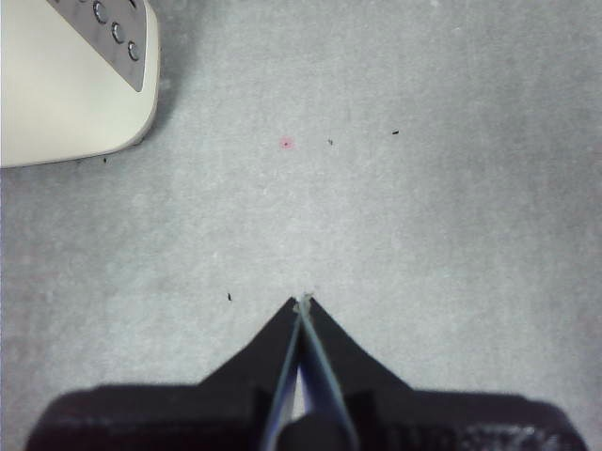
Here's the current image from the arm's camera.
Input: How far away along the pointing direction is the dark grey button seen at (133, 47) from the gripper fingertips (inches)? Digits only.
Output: 8.9
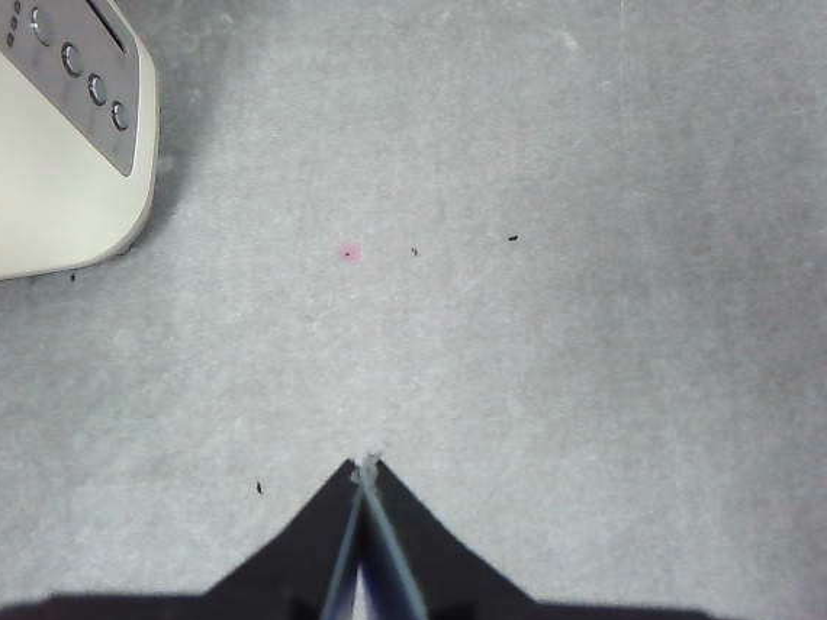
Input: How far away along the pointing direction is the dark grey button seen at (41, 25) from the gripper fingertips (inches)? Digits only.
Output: 7.0
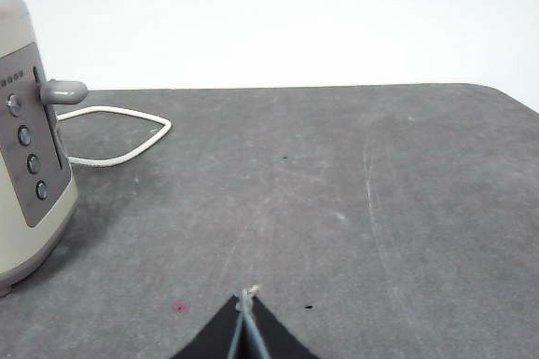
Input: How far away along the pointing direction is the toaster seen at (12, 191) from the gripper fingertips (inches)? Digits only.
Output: 5.7
